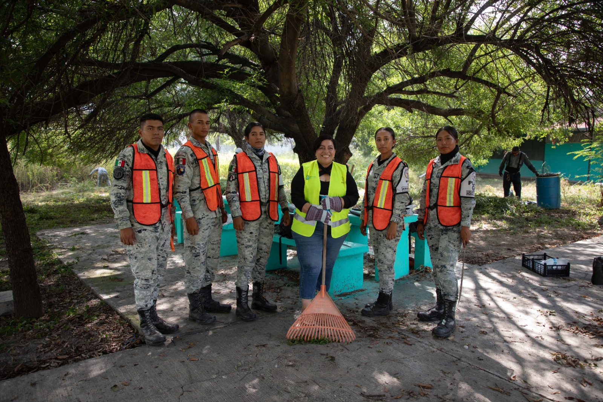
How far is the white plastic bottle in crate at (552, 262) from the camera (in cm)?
577.0
